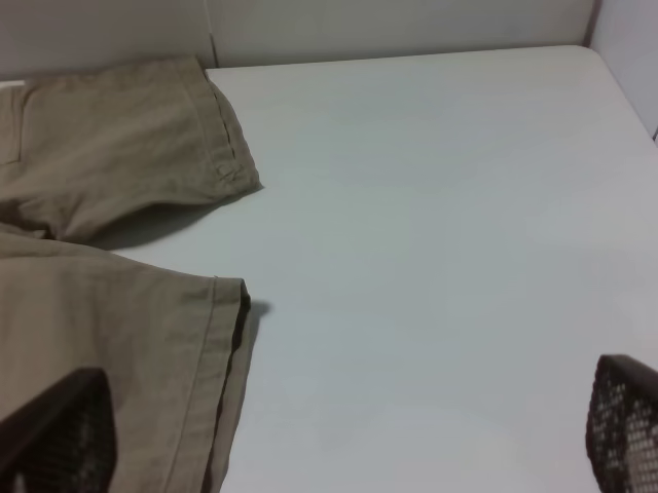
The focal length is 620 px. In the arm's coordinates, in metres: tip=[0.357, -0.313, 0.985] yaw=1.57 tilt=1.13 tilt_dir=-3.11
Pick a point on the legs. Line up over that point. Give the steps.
Legs: at (113, 354)
Where the gripper would land: below the image
Gap right in the image: about -0.161 m
Gap up in the image: about 0.173 m
Image right, in the arm's axes = (cos(yaw), sin(yaw)) = (cos(1.57), sin(1.57)) = (0.001, 1.000)
Image up, in the arm's axes = (-sin(yaw), cos(yaw)) = (-1.000, 0.001)
Move = gap right * image right + gap up * image up = -0.161 * (0.001, 1.000) + 0.173 * (-1.000, 0.001) = (-0.173, -0.161) m
New position = tip + move = (0.357, -0.313) + (-0.173, -0.161) = (0.184, -0.474) m
Length of the move = sqrt((-0.173)^2 + (-0.161)^2) = 0.236 m
Lined up to begin with (within 0.02 m)? 0.236 >= 0.02, so no
